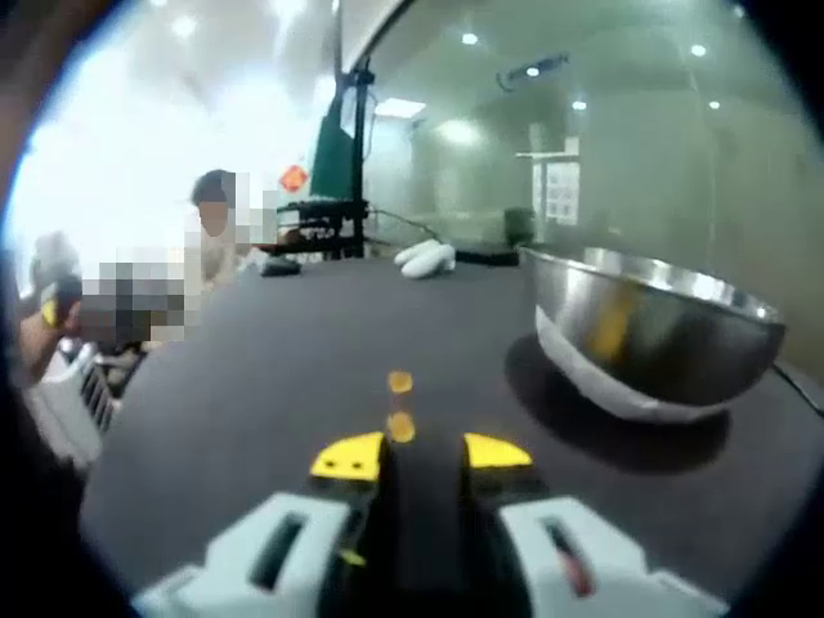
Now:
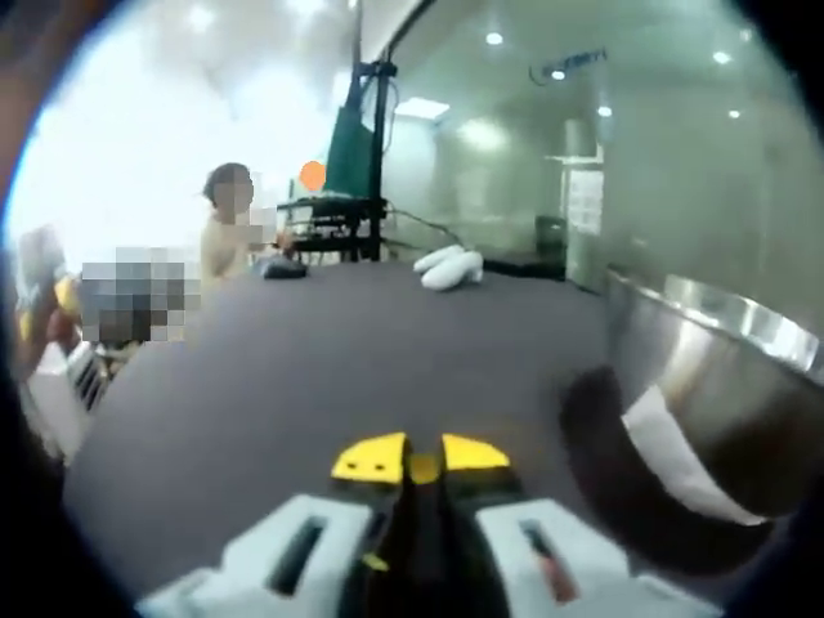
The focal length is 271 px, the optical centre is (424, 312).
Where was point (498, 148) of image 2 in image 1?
[473, 147]
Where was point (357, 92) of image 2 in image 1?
[338, 101]
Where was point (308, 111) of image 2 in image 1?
[288, 114]
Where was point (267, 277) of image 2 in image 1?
[263, 275]
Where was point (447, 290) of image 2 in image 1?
[423, 279]
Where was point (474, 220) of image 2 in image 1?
[451, 217]
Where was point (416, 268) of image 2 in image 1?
[396, 261]
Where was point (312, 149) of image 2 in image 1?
[293, 153]
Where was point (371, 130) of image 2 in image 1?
[352, 136]
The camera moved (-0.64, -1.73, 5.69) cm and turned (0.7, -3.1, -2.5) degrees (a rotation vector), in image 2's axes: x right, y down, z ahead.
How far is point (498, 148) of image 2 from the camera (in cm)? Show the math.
Same point in image 1: (473, 147)
Lens distortion: too large to triangulate
Estimated depth ≈ 65.8 cm
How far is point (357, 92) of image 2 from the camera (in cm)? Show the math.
Same point in image 1: (338, 101)
Lens distortion: too large to triangulate
Estimated depth ≈ 47.4 cm
